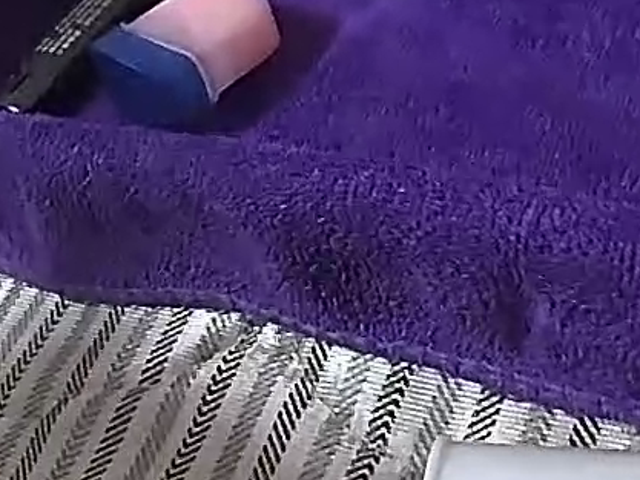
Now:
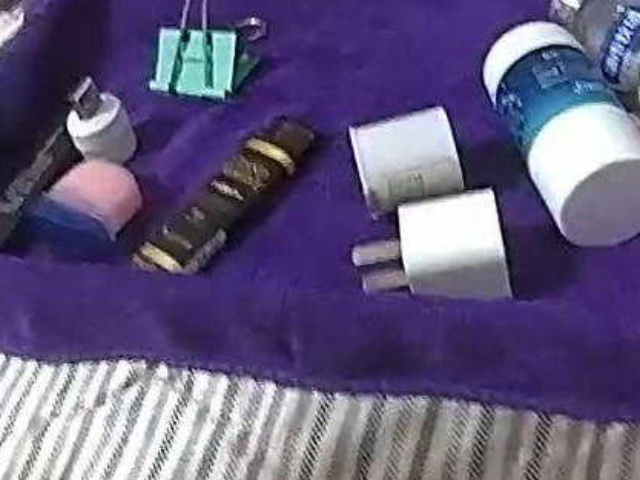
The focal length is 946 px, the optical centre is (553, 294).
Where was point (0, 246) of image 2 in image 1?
[35, 101]
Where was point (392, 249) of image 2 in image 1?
out of view
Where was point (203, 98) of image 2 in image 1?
out of view
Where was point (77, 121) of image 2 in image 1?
out of view
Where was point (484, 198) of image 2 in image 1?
out of view
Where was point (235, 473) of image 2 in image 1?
out of view
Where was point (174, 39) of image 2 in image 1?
out of view
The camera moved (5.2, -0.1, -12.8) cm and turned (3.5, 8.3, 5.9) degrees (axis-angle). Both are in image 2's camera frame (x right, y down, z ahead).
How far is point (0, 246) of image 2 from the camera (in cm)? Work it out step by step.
In image 1: (35, 101)
Lens distortion: too large to triangulate
Depth by eye ≈ 30.2 cm
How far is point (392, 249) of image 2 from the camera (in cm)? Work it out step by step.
In image 1: out of view, so can't triangulate
Depth by eye ≈ 26.6 cm
